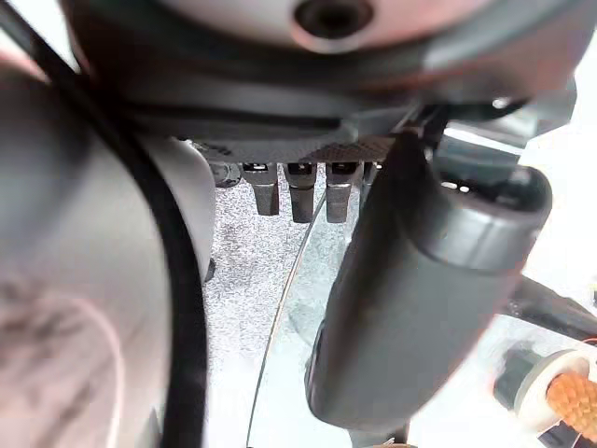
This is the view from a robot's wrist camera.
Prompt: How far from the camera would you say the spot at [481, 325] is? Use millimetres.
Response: Looks like 63 millimetres.

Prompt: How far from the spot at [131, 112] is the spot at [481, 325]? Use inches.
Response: ~3 inches

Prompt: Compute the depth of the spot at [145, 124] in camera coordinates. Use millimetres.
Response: Approximately 61 millimetres.

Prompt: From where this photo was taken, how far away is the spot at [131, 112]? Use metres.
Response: About 0.06 metres from the camera.

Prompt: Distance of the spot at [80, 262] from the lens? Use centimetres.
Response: Somewhere near 6 centimetres.

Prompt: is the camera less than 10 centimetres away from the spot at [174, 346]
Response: yes

